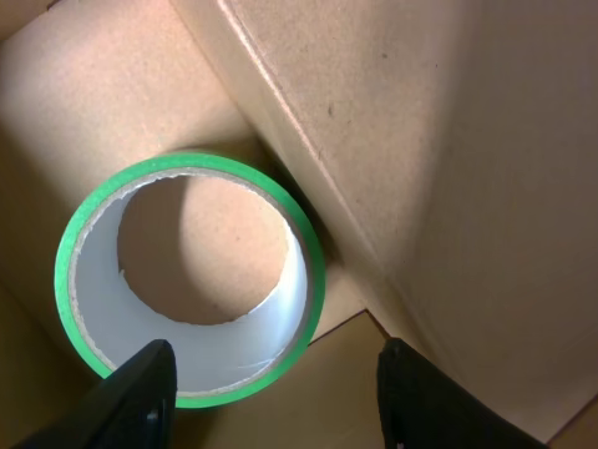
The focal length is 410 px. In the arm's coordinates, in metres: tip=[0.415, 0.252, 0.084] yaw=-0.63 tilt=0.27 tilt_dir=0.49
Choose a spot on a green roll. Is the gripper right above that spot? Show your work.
Green roll: pixel (234, 356)
Where the gripper would land: (250, 263)
Error right in the picture ≈ -0.008 m
Error up in the picture ≈ -0.032 m
Picture right, in the arm's axes = (cos(yaw), sin(yaw)) = (cos(-0.63), sin(-0.63)) = (0.808, -0.589)
Picture up, in the arm's axes = (-sin(yaw), cos(yaw)) = (0.589, 0.808)
Move = error right × picture right + error up × picture up = -0.008 × (0.808, -0.589) + (-0.032) × (0.589, 0.808) = (-0.025, -0.021) m
Goal = tip + move = (0.415, 0.252) + (-0.025, -0.021) = (0.390, 0.231) m
Length of the move = √((-0.025)² + (-0.021)²) = 0.033 m
Lined up (within 0.02 m)? 0.033 ≥ 0.02, so no
